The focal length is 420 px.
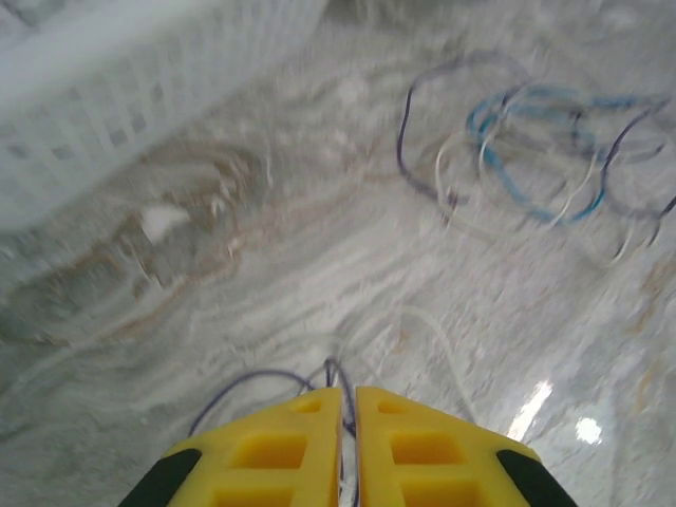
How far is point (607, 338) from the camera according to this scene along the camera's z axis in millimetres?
210

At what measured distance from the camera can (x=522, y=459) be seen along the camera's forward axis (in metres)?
0.06

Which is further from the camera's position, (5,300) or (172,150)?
(172,150)

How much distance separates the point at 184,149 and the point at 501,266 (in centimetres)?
17.6

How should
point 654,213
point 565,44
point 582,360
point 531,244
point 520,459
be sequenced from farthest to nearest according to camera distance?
point 565,44 → point 654,213 → point 531,244 → point 582,360 → point 520,459

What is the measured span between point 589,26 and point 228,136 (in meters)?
0.28

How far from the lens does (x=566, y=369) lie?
0.20 metres

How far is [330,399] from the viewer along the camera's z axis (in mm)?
82

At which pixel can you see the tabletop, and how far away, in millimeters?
[316,265], 201 millimeters

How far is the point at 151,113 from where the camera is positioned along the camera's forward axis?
0.580 feet

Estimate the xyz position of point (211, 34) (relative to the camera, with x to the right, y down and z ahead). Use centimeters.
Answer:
(-5.1, -8.6, 16.0)

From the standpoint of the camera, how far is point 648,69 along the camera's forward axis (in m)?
0.30

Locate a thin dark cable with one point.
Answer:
(263, 372)

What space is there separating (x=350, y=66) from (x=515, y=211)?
0.13m

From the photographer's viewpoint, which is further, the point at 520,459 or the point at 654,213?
the point at 654,213

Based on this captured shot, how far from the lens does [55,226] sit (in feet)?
0.62

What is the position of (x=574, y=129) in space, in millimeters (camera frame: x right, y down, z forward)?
(148, -80, 262)

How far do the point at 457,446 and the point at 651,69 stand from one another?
35.1cm

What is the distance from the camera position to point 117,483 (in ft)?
0.51
